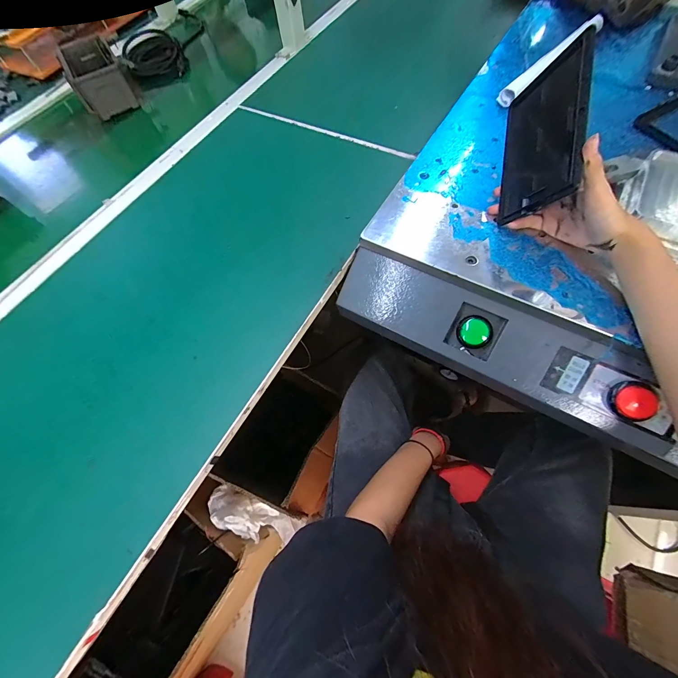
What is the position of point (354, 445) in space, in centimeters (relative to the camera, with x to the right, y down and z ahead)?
(2.5, 17.8, 52.5)

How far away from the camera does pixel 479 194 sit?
444mm

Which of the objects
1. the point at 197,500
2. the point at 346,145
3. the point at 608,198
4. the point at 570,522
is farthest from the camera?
the point at 197,500

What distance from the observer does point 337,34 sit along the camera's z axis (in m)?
0.809

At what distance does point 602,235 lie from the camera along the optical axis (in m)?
0.342

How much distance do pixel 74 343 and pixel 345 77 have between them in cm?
82.4

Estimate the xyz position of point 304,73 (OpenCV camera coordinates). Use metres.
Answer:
(-0.086, -0.669, 0.791)

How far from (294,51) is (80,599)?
3.594ft

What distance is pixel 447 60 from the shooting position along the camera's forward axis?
662 mm

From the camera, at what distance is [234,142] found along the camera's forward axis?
0.605m

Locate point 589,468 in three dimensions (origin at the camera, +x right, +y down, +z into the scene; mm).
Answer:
(402, 208, 503)

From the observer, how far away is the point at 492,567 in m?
0.387

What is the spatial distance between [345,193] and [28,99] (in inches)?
32.82

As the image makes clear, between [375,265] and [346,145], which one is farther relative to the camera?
[346,145]

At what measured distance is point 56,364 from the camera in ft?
1.606

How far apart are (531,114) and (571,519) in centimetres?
54.3

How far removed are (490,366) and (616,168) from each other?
31.7 centimetres

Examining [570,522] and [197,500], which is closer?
[570,522]

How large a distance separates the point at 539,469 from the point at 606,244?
36.4cm

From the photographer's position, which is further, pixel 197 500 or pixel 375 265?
pixel 197 500

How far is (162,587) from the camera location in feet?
2.242

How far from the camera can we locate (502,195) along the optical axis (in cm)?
41.6

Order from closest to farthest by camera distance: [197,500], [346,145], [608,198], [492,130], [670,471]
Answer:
1. [608,198]
2. [670,471]
3. [492,130]
4. [346,145]
5. [197,500]
